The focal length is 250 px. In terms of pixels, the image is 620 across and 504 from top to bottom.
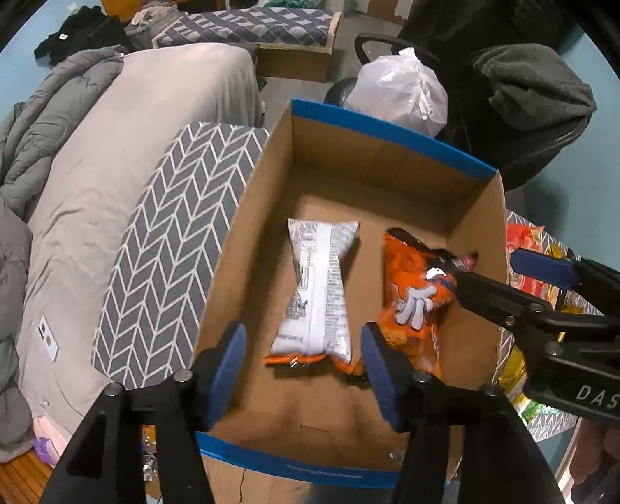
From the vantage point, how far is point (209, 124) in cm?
32.2

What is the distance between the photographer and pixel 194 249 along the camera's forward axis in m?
0.272

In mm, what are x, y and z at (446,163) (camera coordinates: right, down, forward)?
(137, -90, 217)

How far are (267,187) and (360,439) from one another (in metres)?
0.276

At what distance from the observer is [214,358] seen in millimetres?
87

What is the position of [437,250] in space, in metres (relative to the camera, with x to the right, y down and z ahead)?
(0.125, -0.002, 0.224)

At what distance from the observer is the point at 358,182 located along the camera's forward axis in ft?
0.987

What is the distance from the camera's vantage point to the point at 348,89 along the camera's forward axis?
61.2 centimetres

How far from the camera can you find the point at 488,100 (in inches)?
15.52

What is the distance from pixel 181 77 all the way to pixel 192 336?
0.926m

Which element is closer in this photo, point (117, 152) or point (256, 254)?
point (256, 254)

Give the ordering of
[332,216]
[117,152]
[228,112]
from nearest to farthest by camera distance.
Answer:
[332,216], [117,152], [228,112]

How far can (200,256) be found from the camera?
0.271 meters

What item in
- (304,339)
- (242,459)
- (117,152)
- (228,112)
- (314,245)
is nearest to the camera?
(242,459)

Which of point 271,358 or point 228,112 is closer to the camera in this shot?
point 271,358

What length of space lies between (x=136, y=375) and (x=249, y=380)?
0.144 metres

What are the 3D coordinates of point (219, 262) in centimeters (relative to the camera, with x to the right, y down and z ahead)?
(-6.0, 0.7, 15.9)

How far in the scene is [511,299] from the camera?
81 millimetres

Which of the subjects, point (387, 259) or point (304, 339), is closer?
point (304, 339)

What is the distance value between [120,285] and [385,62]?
0.689 meters

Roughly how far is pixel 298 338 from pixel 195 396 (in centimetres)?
15.0

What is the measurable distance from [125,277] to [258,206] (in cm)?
20.2

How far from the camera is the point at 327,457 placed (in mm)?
160
